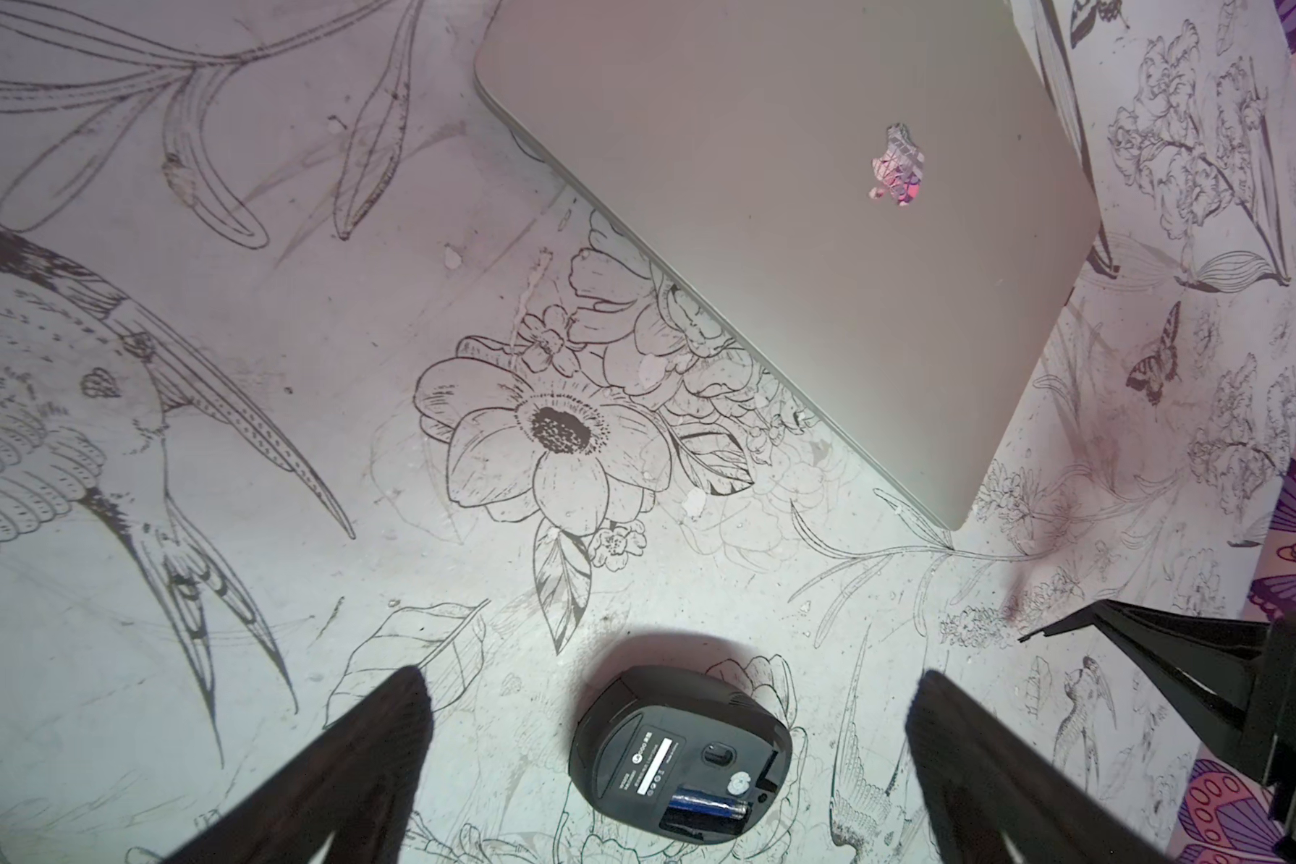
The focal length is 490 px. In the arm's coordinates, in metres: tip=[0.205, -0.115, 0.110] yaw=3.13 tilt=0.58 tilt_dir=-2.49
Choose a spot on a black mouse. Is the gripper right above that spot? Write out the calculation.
Black mouse: at (682, 754)
Spot straight below the gripper: (548, 531)
Error right in the image ≈ 0.042 m
Error up in the image ≈ -0.084 m
Image right, in the arm's axes = (cos(yaw), sin(yaw)) = (cos(3.13), sin(3.13)) = (-1.000, 0.012)
Image up, in the arm's axes = (-sin(yaw), cos(yaw)) = (-0.012, -1.000)
Move = error right × image right + error up × image up = 0.042 × (-1.000, 0.012) + (-0.084) × (-0.012, -1.000) = (-0.041, 0.085) m
Goal = tip + move = (0.205, -0.115) + (-0.041, 0.085) = (0.164, -0.030) m
Distance to move = √((-0.041)² + 0.085²) = 0.094 m
Lined up (within 0.02 m)? 0.094 ≥ 0.02, so no
